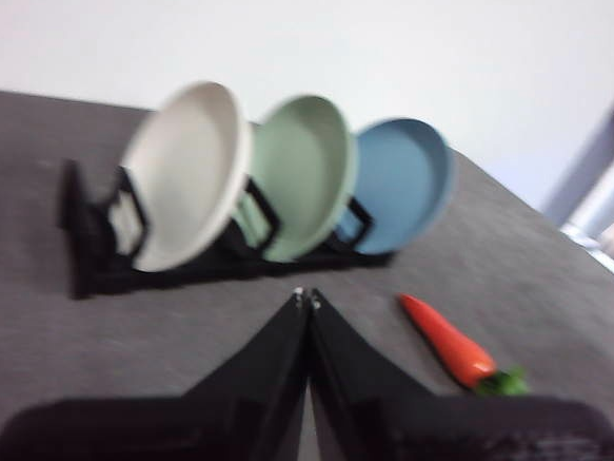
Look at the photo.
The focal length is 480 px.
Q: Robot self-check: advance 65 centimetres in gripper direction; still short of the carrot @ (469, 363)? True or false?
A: false
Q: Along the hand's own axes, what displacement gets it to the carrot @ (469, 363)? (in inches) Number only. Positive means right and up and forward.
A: 6.7, -10.2, 11.9
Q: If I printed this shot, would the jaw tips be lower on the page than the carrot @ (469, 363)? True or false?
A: false
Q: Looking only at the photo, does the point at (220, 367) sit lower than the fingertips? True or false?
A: true
